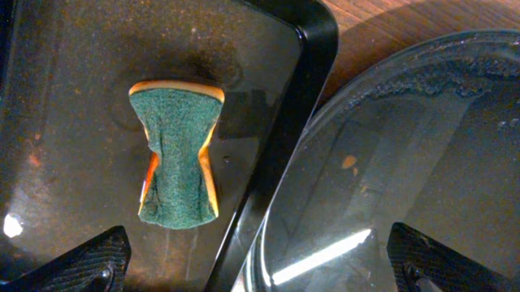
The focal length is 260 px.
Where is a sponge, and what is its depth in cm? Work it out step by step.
Position in the image: (176, 162)
Edges: (177, 81), (177, 229)
Apparent size = 229 - 81 = 148 px
Actual size ≈ 9.4 cm
Depth = focal length × actual size / apparent size = 260 × 9.4 / 148 = 16.5 cm
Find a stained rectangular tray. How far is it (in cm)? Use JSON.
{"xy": [73, 146], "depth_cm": 18.0}
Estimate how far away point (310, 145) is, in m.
0.208
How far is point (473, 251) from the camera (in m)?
0.281
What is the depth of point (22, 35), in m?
0.156
